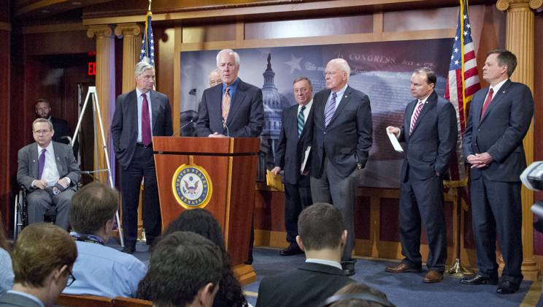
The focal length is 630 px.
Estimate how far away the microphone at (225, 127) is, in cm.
483.0
